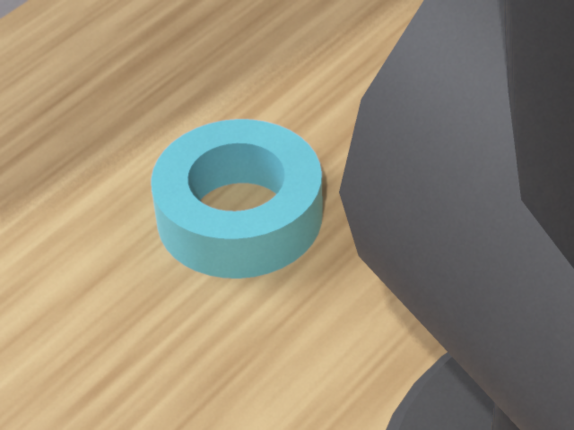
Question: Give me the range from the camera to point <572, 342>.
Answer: approx. 0.228 metres

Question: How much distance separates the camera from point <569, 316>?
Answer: approx. 0.227 metres

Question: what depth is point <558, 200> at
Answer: approx. 0.218 metres

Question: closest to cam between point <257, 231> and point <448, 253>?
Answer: point <448, 253>

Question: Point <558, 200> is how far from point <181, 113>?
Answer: approx. 0.285 metres

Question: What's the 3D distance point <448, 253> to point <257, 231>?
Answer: approx. 0.174 metres

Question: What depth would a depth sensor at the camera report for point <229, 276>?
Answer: approx. 0.431 metres

